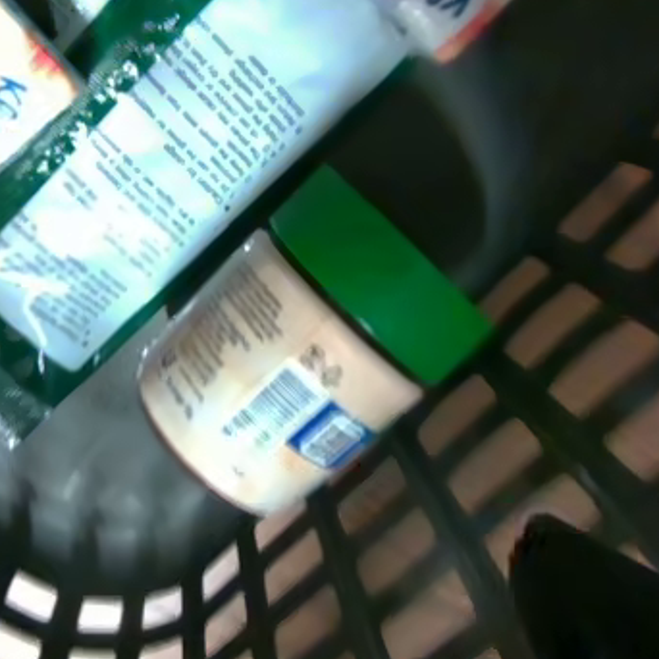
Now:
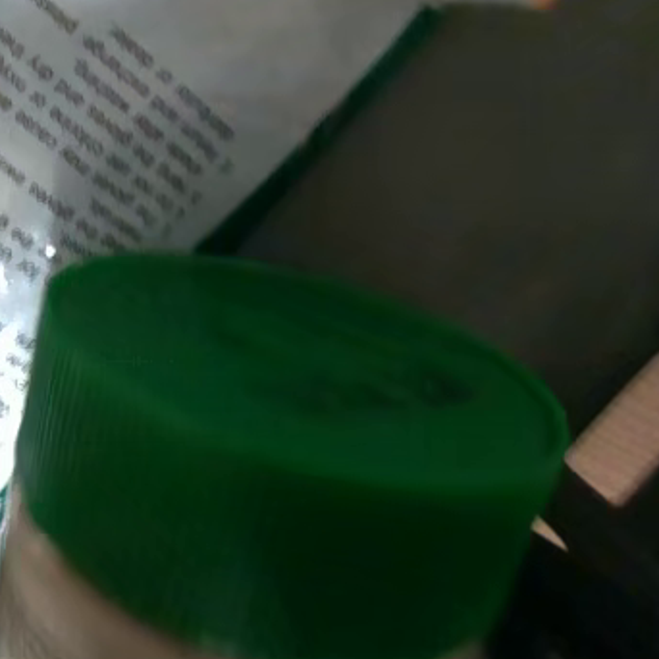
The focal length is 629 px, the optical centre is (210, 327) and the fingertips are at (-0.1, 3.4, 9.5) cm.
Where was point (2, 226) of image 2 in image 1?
[183, 147]
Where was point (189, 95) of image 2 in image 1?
[283, 91]
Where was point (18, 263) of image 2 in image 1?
[187, 167]
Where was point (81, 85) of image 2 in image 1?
[231, 81]
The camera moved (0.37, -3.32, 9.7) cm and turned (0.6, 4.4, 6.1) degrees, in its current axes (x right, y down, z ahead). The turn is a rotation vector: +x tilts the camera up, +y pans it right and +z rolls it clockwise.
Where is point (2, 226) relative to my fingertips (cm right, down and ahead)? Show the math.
Same point in image 1: (183, 147)
Lens distortion: small
With the camera's turn undone = (183, 147) rotated by (-0.6, -4.4, -6.1) degrees = (116, 159)
Shift in x = 116 - 2 = 114 px
Pixels from centre = 116 - 210 = -94 px
Depth = (focal length × move right - pixels from centre × move ahead) / shift = (629 × 0.37 - (-94) × 9.7) / 114 = (232.73 - (-911.8)) / 114 = 1144.53 / 114 = 10.0 cm
Right of the camera = (x - centre x) × depth / focal length = (2 - 210) × 10.0 / 629 = -3.3 cm
Down from the camera = (y - centre y) × depth / focal length = (226 - 327) × 10.0 / 629 = -1.6 cm
From the fingertips = (right, down, depth) - fingertips = (-3.3, -1.6, 10.0) - (-0.1, 3.4, 9.5) = (-3.2, -5.0, 0.5) cm
Between the fingers? no
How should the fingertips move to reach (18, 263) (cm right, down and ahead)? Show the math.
Same point in image 1: (187, 167)
Lens distortion: small
With the camera's turn undone = (187, 167) rotated by (-0.6, -4.4, -6.1) degrees = (122, 179)
Shift in x = 122 - 18 = 104 px
Pixels from centre = 122 - 210 = -88 px
Depth = (focal length × move right - pixels from centre × move ahead) / shift = (629 × 0.37 - (-88) × 9.7) / 104 = (232.73 - (-853.6)) / 104 = 1086.33 / 104 = 10.4 cm
Right of the camera = (x - centre x) × depth / focal length = (18 - 210) × 10.4 / 629 = -3.2 cm
Down from the camera = (y - centre y) × depth / focal length = (263 - 327) × 10.4 / 629 = -1.1 cm
From the fingertips = (right, down, depth) - fingertips = (-3.2, -1.1, 10.4) - (-0.1, 3.4, 9.5) = (-3.1, -4.5, 0.9) cm
Between the fingers? no
